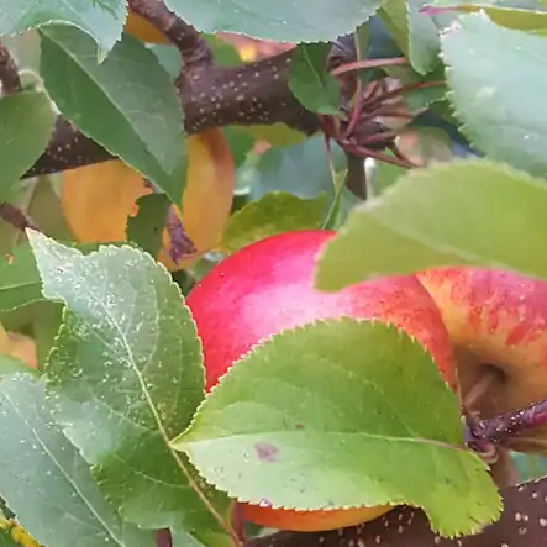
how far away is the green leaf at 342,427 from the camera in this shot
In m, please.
0.277
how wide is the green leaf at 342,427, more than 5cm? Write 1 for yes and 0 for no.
0
